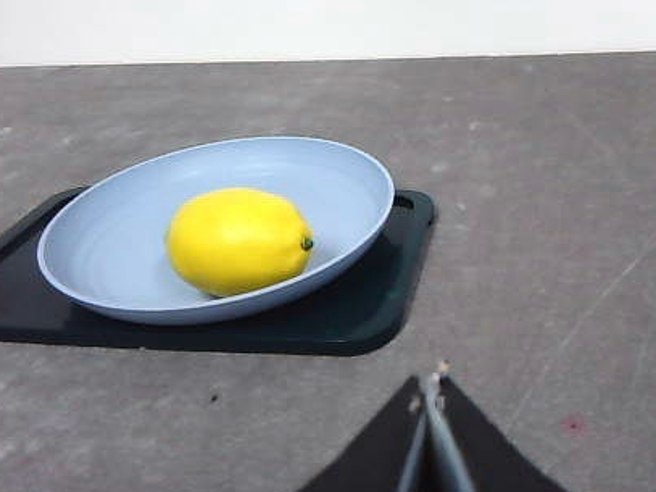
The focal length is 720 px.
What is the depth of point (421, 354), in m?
0.344
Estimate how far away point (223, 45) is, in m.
0.789
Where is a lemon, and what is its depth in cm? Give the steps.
Position in the image: (234, 239)
Edges: (171, 261), (302, 217)
Apparent span = sqrt((302 - 171)^2 + (261 - 217)^2) = 138 px
True span ≈ 6.8 cm
Distance = focal length * true span / apparent span = 720 * 6.8 / 138 = 35.5 cm
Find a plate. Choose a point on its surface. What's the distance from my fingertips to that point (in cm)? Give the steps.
Where the fingertips would meet: pixel (434, 429), depth ≈ 12.3 cm
Plate: pixel (102, 257), depth ≈ 41.8 cm
Ahead = object depth - fingertip depth = 41.8 - 12.3 = 29.5 cm
Right of the fingertips ≈ -18.8 cm
Down from the fingertips ≈ -2.8 cm
Straight-line distance = sqrt(ahead^2 + right^2 + down^2) = sqrt(29.5^2 + (-18.8)^2 + (-2.8)^2) = 35.1 cm
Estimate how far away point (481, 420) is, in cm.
11.0
